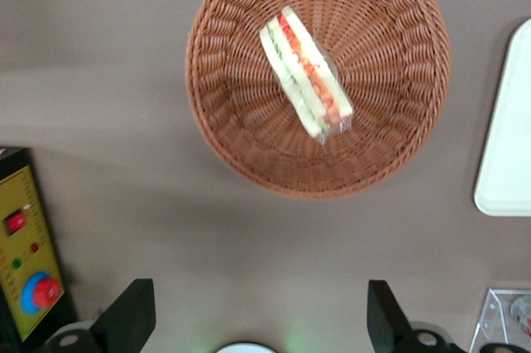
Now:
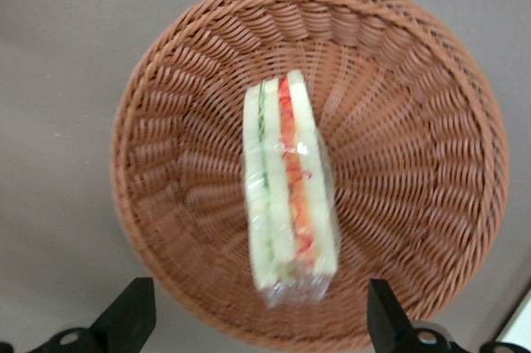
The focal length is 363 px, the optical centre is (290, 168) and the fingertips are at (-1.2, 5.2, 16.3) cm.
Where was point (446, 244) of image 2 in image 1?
[423, 84]
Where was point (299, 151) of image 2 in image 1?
[307, 55]
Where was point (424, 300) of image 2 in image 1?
[420, 126]
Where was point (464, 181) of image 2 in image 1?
[420, 38]
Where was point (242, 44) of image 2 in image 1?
[245, 3]
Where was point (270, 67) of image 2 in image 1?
[268, 12]
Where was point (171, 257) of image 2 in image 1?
[250, 162]
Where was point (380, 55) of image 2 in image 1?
out of view
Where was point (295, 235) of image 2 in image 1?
[322, 101]
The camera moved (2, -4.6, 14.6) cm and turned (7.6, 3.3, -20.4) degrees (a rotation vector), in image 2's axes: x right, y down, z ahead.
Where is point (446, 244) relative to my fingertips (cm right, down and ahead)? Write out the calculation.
In image 1: (423, 84)
Lens distortion: small
Without the rotation = (423, 84) rotated by (-7.6, -3.3, 20.4) degrees = (410, 180)
Parallax in y = 180 - 244 = -64 px
Pixels from centre = 180 - 168 = 12 px
Depth = (focal length × move down - pixels from centre × move ahead) / parallax = (363 × (-4.6) - 12 × 14.6) / (-64) = (-1669.8 - 175.2) / (-64) = -1845 / (-64) = 28.8 cm
Right of the camera = (x - centre x) × depth / focal length = (446 - 290) × 28.8 / 363 = 12.4 cm
Down from the camera = (y - centre y) × depth / focal length = (244 - 168) × 28.8 / 363 = 6.0 cm
Offset = (right, down, depth) - fingertips = (12.4, 6.0, 28.8) - (-1.2, 5.2, 16.3) = (13.6, 0.8, 12.5) cm
Between the fingers? no
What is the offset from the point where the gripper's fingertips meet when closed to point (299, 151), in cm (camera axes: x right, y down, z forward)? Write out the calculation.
In image 1: (307, 55)
Lens distortion: small
Without the rotation = (307, 55) rotated by (-7.6, -3.3, 20.4) degrees = (315, 114)
Parallax in y = 114 - 151 = -37 px
Pixels from centre = 114 - 168 = -54 px
Depth = (focal length × move down - pixels from centre × move ahead) / parallax = (363 × (-4.6) - (-54) × 14.6) / (-37) = (-1669.8 - (-788.4)) / (-37) = -881.4 / (-37) = 23.8 cm
Right of the camera = (x - centre x) × depth / focal length = (299 - 290) × 23.8 / 363 = 0.6 cm
Down from the camera = (y - centre y) × depth / focal length = (151 - 168) × 23.8 / 363 = -1.1 cm
Offset = (right, down, depth) - fingertips = (0.6, -1.1, 23.8) - (-1.2, 5.2, 16.3) = (1.8, -6.3, 7.5) cm
Between the fingers? no
